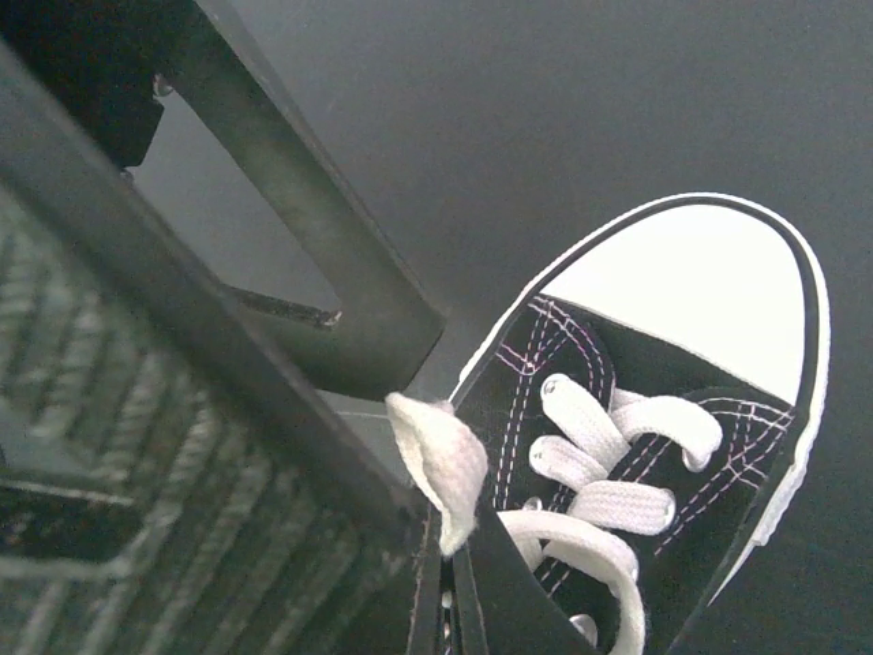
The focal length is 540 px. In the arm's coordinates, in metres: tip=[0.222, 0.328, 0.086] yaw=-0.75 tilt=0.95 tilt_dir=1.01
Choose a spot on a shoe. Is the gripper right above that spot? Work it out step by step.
Shoe: pixel (641, 399)
Spot straight below the gripper: (446, 515)
Error right in the image: about 0.040 m
Error up in the image: about 0.030 m
Image right, in the arm's axes = (cos(yaw), sin(yaw)) = (cos(-0.75), sin(-0.75)) = (0.732, -0.682)
Image up, in the arm's axes = (-sin(yaw), cos(yaw)) = (0.682, 0.732)
Move = error right * image right + error up * image up = 0.040 * (0.732, -0.682) + 0.030 * (0.682, 0.732) = (0.050, -0.005) m
Goal = tip + move = (0.222, 0.328) + (0.050, -0.005) = (0.272, 0.323) m
Distance to move = sqrt(0.050^2 + (-0.005)^2) = 0.050 m
Lined up (within 0.02 m)? 0.050 >= 0.02, so no
